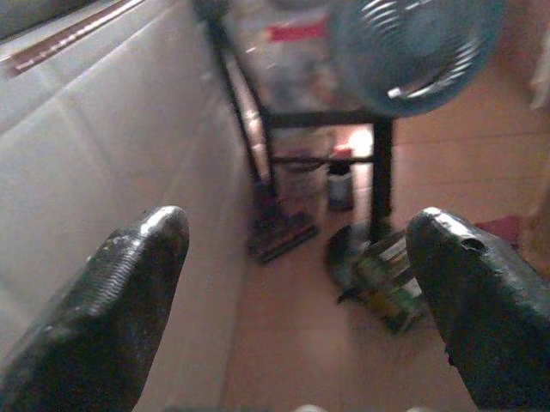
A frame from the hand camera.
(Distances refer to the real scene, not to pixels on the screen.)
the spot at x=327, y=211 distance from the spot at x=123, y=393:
1.045 m
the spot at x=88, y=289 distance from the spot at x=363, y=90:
0.502 m
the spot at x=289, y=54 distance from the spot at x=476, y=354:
0.794 m
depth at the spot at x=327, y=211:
1.095 m
